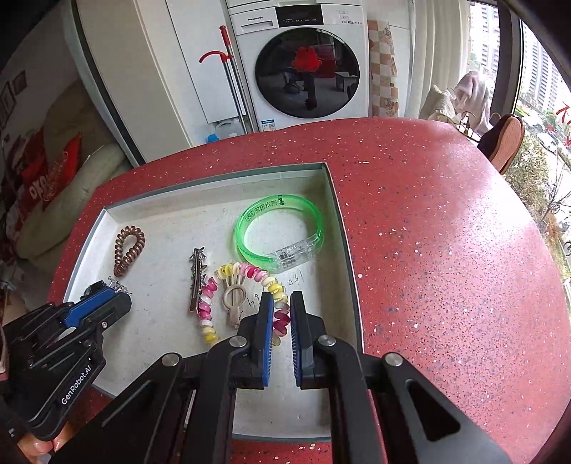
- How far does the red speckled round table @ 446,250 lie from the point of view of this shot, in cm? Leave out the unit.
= 15.7
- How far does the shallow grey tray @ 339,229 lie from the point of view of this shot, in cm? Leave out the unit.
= 15.0
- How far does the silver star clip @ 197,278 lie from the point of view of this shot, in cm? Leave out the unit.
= 17.2
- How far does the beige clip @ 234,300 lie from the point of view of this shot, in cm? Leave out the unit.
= 15.7
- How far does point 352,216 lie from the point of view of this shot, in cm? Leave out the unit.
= 19.5
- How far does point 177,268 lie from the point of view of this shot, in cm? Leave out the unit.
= 18.8
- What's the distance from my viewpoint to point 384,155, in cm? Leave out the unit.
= 24.1
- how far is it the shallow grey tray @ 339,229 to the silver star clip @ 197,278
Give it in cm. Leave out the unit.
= 11.8
